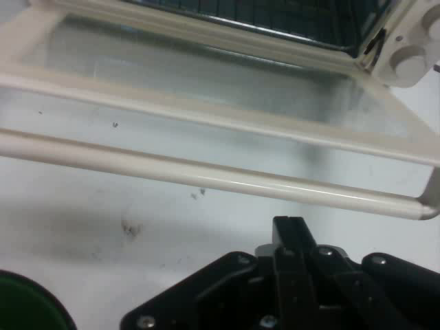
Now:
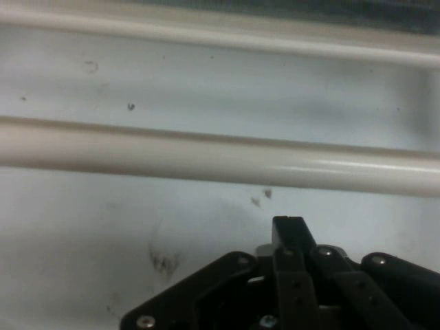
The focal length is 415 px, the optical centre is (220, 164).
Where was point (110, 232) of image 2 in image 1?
[96, 207]
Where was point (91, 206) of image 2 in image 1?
[84, 190]
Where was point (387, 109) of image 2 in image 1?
[291, 141]
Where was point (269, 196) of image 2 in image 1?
[203, 193]
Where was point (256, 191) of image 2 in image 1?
[195, 189]
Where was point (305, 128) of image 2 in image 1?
[234, 150]
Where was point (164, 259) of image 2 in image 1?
[131, 227]
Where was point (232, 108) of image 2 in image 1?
[185, 132]
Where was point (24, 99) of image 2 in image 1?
[40, 113]
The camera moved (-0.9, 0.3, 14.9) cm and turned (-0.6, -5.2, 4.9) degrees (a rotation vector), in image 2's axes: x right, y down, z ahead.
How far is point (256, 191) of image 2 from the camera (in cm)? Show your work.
Same point in image 1: (195, 189)
Lens distortion: small
Without the rotation = (195, 189) rotated by (0.6, 5.2, -4.9) degrees = (235, 185)
Shift in x = 235 − 256 = -21 px
Pixels from centre = 235 − 220 = 15 px
Depth = (focal length × move right − pixels from centre × move ahead) ÷ shift = (415 × (-0.9) − 15 × 14.9) ÷ (-21) = (-373.5 − 223.5) ÷ (-21) = -597 ÷ (-21) = 28.4 cm
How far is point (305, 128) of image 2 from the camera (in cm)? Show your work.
Same point in image 1: (234, 150)
Lens distortion: small
Without the rotation = (234, 150) rotated by (0.6, 5.2, -4.9) degrees = (270, 143)
Shift in x = 270 − 305 = -35 px
Pixels from centre = 270 − 220 = 50 px
Depth = (focal length × move right − pixels from centre × move ahead) ÷ shift = (415 × (-0.9) − 50 × 14.9) ÷ (-35) = (-373.5 − 745) ÷ (-35) = -1118.5 ÷ (-35) = 32.0 cm
